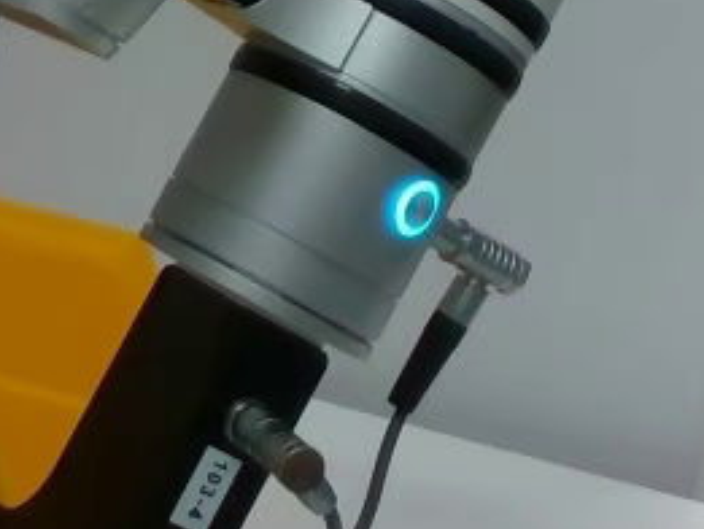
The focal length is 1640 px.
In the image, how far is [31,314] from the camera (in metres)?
0.560

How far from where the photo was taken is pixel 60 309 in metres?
0.556

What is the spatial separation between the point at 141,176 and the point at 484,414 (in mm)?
216

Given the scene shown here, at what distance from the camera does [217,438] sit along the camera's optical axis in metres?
0.354

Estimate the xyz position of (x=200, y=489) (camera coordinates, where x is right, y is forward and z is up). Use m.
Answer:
(-0.032, 0.355, -0.048)

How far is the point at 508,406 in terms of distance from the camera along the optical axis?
2.805 ft

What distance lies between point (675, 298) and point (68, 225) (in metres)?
0.372

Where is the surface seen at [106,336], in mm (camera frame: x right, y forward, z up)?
(-83, 554, -25)

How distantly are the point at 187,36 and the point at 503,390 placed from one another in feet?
0.798

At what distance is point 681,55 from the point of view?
81.2cm

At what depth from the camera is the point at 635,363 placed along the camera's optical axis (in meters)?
0.839

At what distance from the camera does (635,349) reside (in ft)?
2.750

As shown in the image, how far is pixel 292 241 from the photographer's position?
0.347 m

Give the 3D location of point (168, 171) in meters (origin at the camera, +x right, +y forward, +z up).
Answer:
(-0.097, 0.872, 0.049)

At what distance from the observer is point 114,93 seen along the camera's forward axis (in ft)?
2.854

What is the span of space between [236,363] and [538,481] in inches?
18.00
